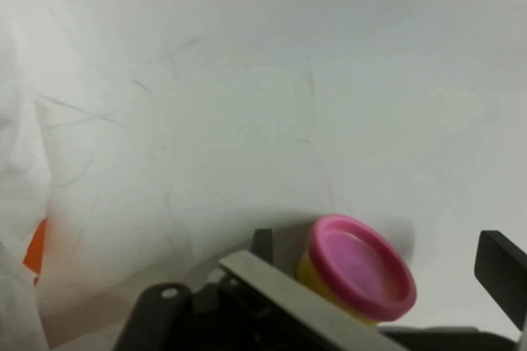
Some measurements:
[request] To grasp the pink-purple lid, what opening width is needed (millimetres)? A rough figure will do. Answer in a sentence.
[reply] Edge to edge, the pink-purple lid spans 54 millimeters.
